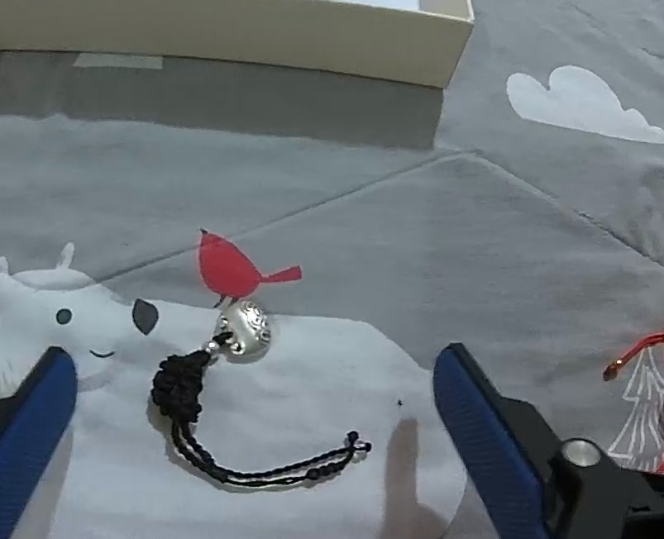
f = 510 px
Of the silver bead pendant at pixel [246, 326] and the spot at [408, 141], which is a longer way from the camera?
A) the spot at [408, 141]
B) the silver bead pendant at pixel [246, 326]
A) the spot at [408, 141]
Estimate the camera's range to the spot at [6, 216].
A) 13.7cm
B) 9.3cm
A) 13.7cm
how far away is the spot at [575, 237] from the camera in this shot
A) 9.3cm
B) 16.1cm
B) 16.1cm
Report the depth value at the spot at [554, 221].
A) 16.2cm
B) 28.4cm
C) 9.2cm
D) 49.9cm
A) 16.2cm
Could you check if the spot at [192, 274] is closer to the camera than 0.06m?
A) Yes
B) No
B) No
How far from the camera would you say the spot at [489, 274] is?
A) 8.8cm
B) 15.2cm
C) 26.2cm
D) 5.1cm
B) 15.2cm
